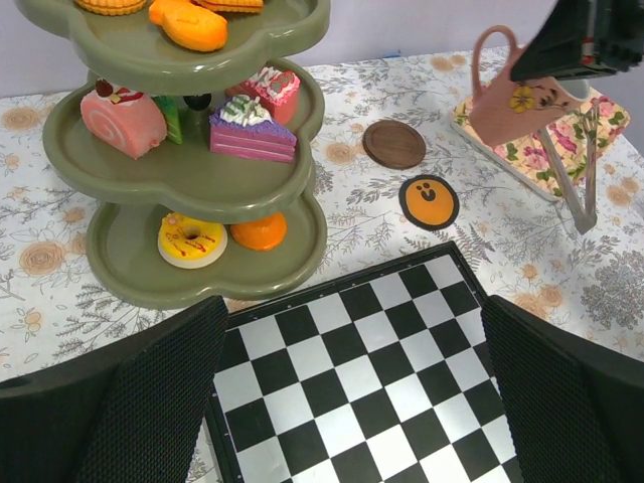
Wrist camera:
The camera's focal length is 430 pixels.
Q: Could you estimate how far the orange toy pastry at (x=261, y=233) is from the fingertips of the gripper? Use a full sentence.
A: The separation between the fingertips and the orange toy pastry at (x=261, y=233) measures 34.0 centimeters.
Q: need to line the fingers up with the smiley coaster at (x=430, y=203), which way, left or right? Use a full sentence.
A: Horizontally, the smiley coaster at (x=430, y=203) is offset from the gripper to the right.
Q: What side-to-side motion aligns the claw with the board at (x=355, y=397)? Use a full sentence.
A: Compared with the fingertips, the board sits off to the side by 0.4 centimeters to the left.
Q: How far ahead of the fingertips is the smiley coaster at (x=430, y=203), measured along the gripper's pointing direction? Use a full sentence.
A: Along the gripper's pointing direction, the smiley coaster at (x=430, y=203) lies ahead of the fingertips by 32.6 centimeters.
Q: Please estimate how far the board lies ahead of the gripper tips along its pointing axis. Use a full sentence.
A: To be level with the board, the gripper must still advance 6.9 centimeters.
